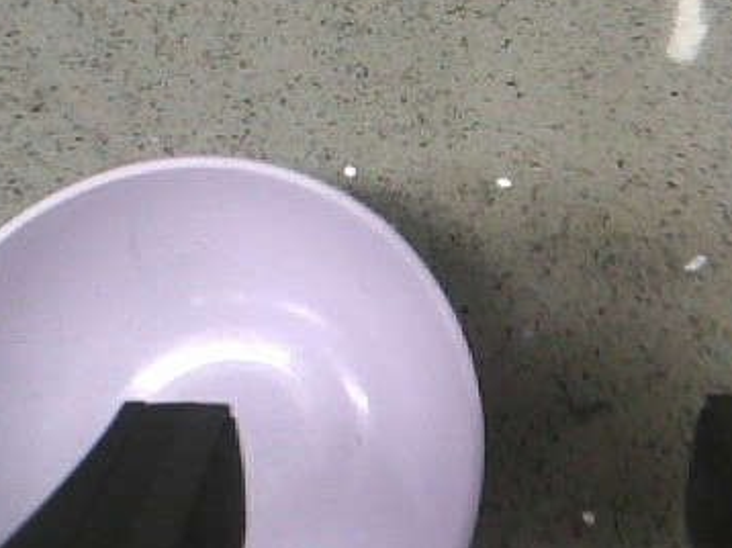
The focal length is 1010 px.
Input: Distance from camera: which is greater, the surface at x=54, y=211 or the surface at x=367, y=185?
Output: surface at x=367, y=185
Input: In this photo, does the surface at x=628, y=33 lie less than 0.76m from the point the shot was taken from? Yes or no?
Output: Yes
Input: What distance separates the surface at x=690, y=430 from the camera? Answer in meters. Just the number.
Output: 0.285
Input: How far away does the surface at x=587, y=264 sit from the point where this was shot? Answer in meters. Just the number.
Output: 0.299
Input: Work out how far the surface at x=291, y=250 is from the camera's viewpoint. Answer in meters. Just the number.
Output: 0.271
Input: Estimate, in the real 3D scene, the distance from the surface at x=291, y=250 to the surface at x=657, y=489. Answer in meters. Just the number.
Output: 0.121
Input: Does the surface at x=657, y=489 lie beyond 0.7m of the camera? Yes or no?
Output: No
